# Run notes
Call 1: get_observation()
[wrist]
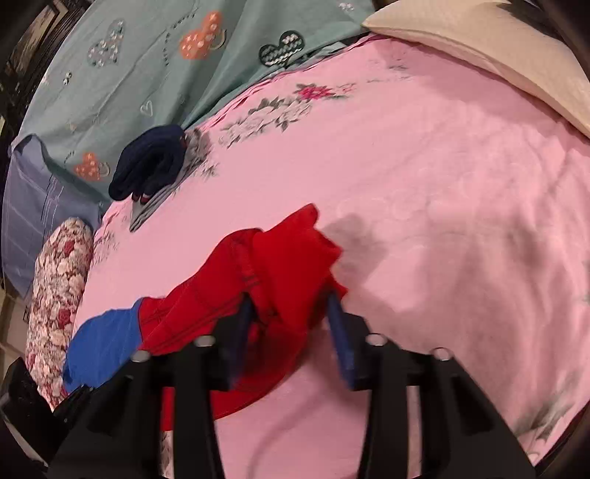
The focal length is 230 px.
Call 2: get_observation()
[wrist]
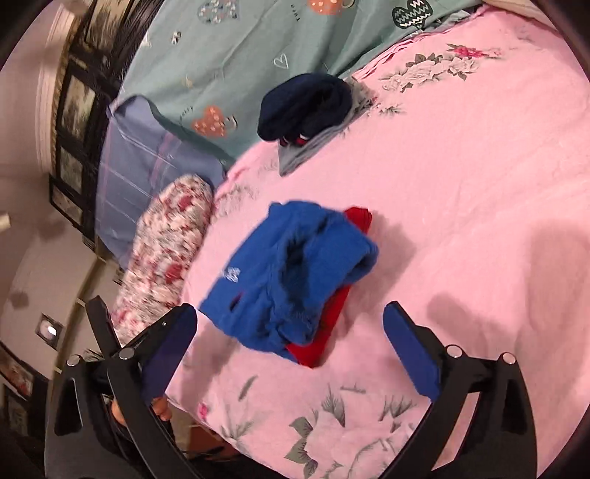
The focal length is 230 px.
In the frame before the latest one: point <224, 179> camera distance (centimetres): 32
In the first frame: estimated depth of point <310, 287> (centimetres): 10
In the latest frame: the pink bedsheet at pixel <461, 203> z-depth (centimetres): 15
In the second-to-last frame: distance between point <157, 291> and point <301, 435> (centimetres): 25
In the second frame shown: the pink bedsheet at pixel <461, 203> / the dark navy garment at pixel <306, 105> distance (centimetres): 33
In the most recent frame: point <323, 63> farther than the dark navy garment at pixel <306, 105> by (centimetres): 12
